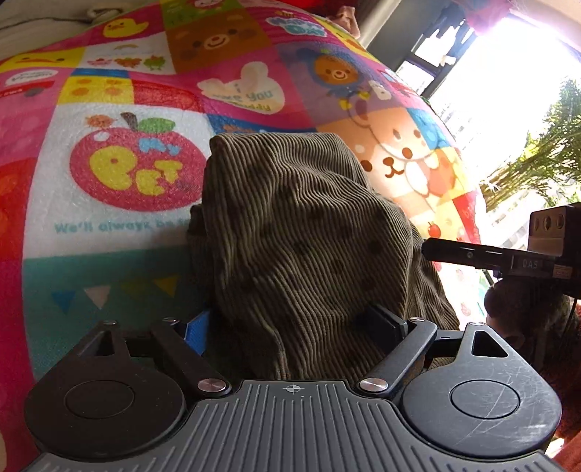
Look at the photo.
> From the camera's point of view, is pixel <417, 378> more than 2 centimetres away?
yes
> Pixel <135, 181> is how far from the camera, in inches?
about 7.5 inches
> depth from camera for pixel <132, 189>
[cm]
about 18.3 centimetres
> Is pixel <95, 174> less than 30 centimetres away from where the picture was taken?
yes
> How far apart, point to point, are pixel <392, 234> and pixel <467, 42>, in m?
about 2.991 metres
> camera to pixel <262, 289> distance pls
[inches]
about 4.9 inches
